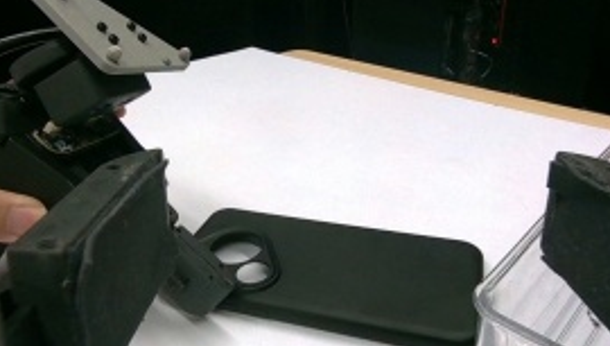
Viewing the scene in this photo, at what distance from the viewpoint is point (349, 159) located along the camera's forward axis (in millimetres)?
396

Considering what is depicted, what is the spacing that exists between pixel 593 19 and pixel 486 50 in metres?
0.574

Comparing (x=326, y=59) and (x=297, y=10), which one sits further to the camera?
(x=297, y=10)

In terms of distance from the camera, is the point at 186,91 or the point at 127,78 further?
the point at 186,91

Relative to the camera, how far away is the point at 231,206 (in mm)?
341

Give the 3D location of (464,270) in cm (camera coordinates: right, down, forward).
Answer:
(8.2, 5.0, 25.4)

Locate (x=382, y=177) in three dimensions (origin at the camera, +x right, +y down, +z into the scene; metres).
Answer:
(0.059, 0.003, 0.368)

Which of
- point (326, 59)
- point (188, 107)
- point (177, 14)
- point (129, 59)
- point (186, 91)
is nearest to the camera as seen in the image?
point (129, 59)

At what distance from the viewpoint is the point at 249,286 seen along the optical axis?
0.826ft

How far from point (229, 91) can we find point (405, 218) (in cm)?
31.5

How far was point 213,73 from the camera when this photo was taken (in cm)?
62.9

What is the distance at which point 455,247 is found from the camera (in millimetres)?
270

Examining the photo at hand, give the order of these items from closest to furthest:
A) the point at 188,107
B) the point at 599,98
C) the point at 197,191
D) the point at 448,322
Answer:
1. the point at 448,322
2. the point at 197,191
3. the point at 188,107
4. the point at 599,98

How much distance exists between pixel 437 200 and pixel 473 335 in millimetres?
131

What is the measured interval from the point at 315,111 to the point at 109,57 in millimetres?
316

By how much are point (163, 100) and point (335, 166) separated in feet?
0.836

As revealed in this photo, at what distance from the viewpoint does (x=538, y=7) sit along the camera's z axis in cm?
172.1

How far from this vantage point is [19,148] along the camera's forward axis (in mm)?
202

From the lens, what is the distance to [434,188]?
0.348 meters

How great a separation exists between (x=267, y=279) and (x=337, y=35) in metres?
1.555

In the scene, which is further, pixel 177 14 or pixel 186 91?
pixel 177 14

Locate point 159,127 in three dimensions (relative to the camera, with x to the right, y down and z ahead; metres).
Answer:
(-0.141, -0.044, 0.476)

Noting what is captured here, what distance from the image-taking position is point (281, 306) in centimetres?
23.8
